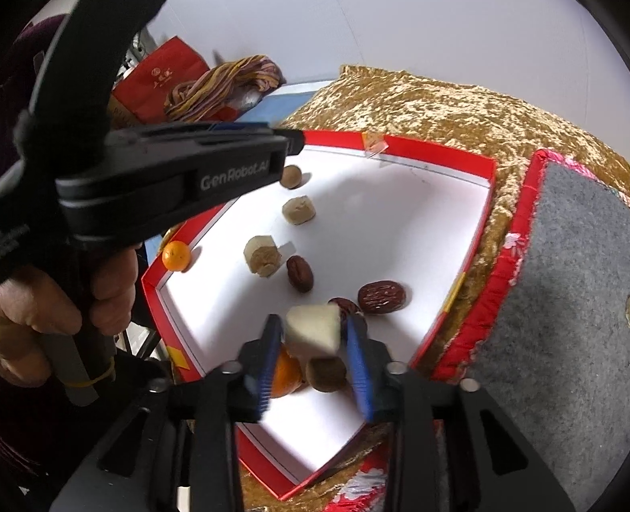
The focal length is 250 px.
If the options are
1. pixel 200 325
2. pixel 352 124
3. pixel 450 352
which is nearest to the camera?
pixel 450 352

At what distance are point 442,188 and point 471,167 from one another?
0.109ft

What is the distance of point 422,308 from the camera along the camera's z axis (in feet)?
0.440

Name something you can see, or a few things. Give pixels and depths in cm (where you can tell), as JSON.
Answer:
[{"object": "pale cut chunk", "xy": [313, 331], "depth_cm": 10.8}, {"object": "lighter brown ball", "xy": [291, 176], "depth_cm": 23.7}, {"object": "red-rimmed white tray", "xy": [489, 184]}, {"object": "brown round fruit", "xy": [324, 372], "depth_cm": 11.1}, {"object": "beige chunk", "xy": [262, 256], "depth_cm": 17.6}, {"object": "orange fruit", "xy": [285, 374], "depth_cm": 11.7}]

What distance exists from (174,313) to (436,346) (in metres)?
0.229

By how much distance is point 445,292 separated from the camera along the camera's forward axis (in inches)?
5.26

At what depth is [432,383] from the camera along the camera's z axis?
2.78 inches

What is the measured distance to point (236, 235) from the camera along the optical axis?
242 mm

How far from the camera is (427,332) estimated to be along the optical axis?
12.4 cm

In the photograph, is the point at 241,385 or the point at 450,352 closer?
the point at 241,385

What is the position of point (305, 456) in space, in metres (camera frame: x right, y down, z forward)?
(-0.005, 0.112, 0.105)

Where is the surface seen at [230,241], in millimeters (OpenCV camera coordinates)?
(-85, -15, 240)

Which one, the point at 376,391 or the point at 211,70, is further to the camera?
the point at 211,70

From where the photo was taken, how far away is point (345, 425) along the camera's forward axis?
0.359 ft

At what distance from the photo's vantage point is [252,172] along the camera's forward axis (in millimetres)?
76

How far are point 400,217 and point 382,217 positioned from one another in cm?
1.5

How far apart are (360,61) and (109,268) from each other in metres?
0.493

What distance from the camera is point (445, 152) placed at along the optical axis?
0.567 feet
